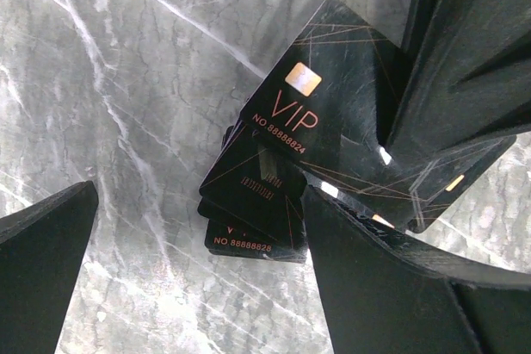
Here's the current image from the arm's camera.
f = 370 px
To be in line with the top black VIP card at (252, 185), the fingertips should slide 2.2 centimeters to the right.
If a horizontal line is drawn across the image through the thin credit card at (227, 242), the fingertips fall above it.
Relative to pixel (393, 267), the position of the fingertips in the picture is higher.
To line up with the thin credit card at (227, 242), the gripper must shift right.
